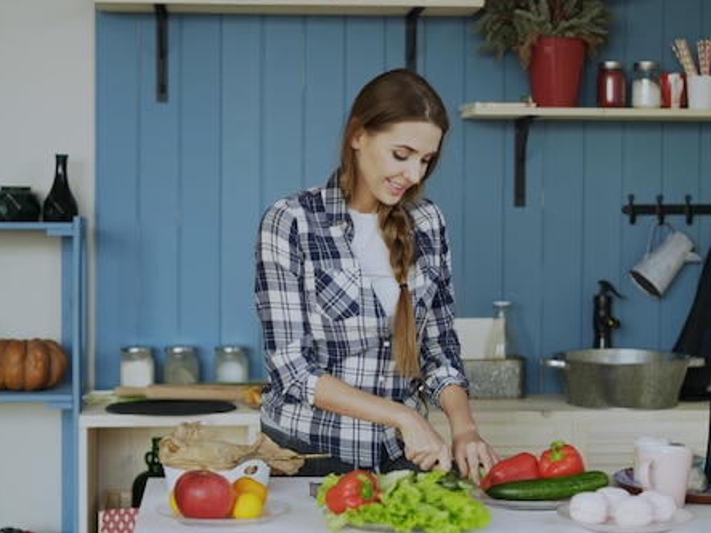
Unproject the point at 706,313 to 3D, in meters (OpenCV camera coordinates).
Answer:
(1.08, 0.15, 4.27)

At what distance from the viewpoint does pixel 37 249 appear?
13.8 feet

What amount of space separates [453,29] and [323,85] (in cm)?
44

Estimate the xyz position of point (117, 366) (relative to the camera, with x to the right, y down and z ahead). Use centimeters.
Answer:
(-73, 31, 422)

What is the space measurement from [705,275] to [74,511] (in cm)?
206

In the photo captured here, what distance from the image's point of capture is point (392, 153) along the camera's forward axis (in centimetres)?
264

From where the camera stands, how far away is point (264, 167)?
4249 millimetres

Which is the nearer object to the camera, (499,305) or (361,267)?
(361,267)

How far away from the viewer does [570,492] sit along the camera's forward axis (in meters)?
2.38

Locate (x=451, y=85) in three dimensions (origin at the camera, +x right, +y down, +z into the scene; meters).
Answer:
(0.30, -0.56, 4.28)

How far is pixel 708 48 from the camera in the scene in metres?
4.20

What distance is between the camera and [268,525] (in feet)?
7.27

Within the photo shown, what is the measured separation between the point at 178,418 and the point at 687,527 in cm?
188

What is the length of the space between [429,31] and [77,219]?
1.24 metres

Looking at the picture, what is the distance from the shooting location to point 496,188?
170 inches

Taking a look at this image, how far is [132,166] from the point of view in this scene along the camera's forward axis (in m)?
4.21

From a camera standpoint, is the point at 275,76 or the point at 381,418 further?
the point at 275,76

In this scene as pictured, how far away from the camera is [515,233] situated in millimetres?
4343

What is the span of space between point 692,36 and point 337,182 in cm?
204

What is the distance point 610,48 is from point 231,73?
3.91 ft

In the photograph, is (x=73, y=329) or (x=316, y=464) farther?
(x=73, y=329)
